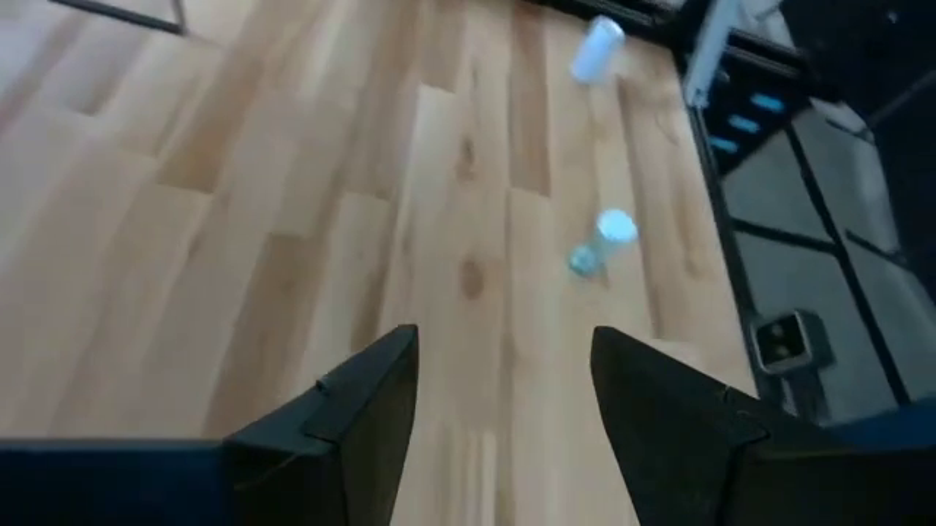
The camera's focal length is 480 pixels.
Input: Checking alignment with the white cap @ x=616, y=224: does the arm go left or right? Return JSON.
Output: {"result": "right"}
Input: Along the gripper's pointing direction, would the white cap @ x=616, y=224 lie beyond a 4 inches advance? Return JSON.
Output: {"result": true}
